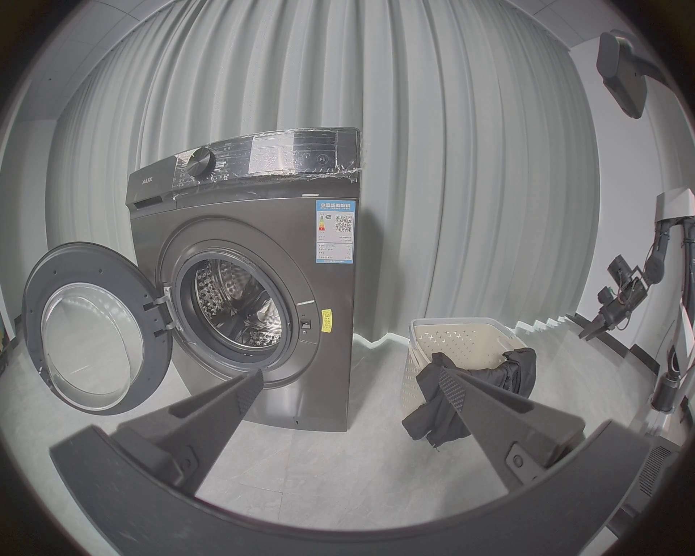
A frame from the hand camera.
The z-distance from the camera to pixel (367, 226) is 35.1 inches.
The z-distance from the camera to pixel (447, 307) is 39.3 inches.
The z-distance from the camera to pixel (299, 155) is 10.9 inches.
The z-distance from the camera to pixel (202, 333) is 17.8 inches.
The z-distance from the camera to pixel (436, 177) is 30.4 inches.
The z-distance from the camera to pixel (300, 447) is 19.3 inches.
